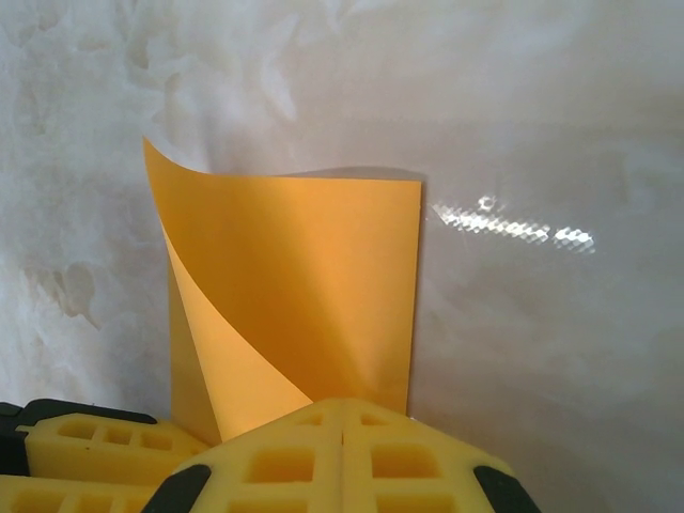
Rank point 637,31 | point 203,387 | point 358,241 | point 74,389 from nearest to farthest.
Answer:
point 637,31, point 358,241, point 203,387, point 74,389

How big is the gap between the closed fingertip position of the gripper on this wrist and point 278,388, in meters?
0.029

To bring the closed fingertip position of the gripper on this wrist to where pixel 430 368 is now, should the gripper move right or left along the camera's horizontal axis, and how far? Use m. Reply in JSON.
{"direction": "right", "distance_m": 0.019}

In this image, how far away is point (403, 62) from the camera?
92 millimetres

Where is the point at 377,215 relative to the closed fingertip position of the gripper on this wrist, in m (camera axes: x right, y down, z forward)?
(0.008, -0.046, 0.004)

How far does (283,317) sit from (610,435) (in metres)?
0.078

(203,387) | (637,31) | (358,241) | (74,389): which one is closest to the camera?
(637,31)

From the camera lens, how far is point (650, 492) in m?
0.075

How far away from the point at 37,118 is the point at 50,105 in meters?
0.014

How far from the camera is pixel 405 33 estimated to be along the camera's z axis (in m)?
0.091

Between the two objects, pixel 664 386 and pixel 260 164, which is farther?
pixel 260 164

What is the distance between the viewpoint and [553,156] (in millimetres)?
78

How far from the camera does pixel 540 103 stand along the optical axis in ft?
0.256

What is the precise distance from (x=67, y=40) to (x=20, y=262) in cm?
12.1

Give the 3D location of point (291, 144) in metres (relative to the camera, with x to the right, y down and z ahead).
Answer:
(-0.014, -0.031, 0.111)

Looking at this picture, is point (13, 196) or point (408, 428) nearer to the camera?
point (408, 428)

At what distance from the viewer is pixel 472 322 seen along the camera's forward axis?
0.089 metres

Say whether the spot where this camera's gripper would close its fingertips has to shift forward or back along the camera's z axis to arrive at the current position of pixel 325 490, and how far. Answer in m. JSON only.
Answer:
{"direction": "back", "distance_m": 0.036}

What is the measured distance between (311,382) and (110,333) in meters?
0.110

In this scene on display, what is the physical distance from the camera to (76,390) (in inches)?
7.87

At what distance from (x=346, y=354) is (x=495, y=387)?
3.6cm

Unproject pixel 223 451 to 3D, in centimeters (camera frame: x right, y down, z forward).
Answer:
(-1.9, 3.1, 6.7)

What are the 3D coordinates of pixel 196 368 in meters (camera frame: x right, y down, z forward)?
(-0.050, 0.037, 0.143)

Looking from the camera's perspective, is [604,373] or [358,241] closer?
[604,373]

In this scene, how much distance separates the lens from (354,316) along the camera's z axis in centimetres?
10.3

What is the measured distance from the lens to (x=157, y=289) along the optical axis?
0.500 feet

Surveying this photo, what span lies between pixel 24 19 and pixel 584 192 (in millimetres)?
242
